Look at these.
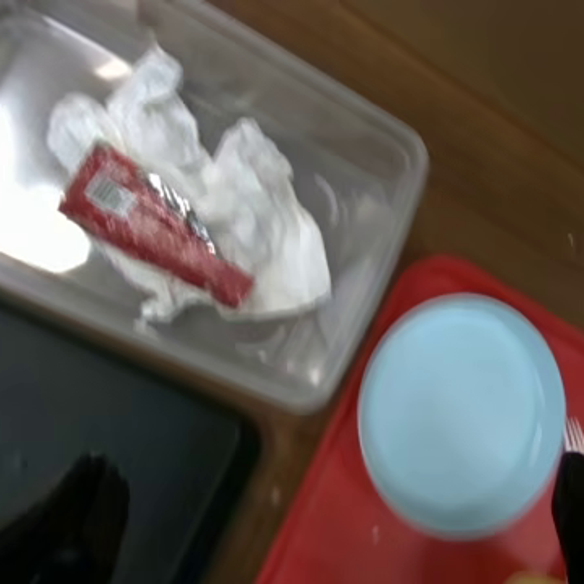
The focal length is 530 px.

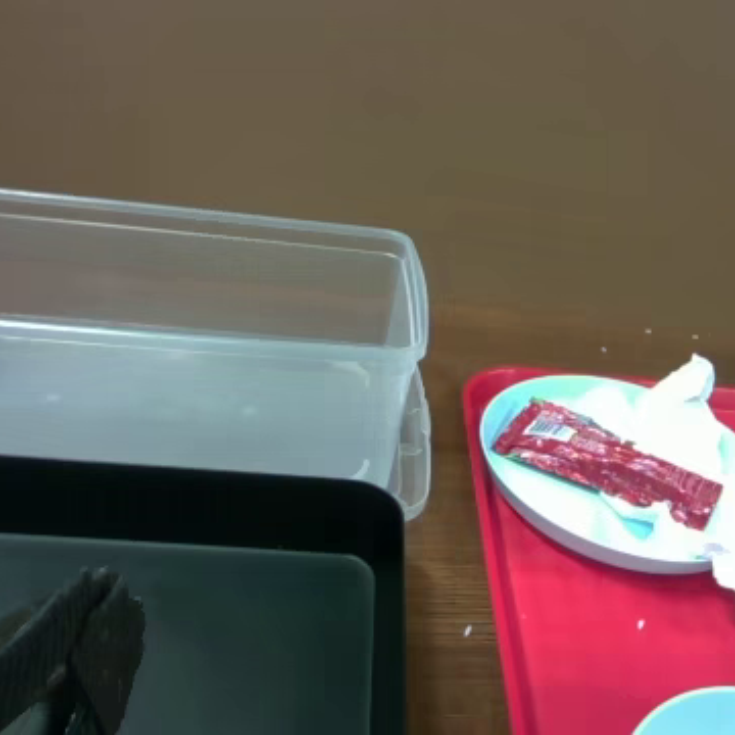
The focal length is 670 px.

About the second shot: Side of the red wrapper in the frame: right.
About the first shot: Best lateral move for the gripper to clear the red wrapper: right.
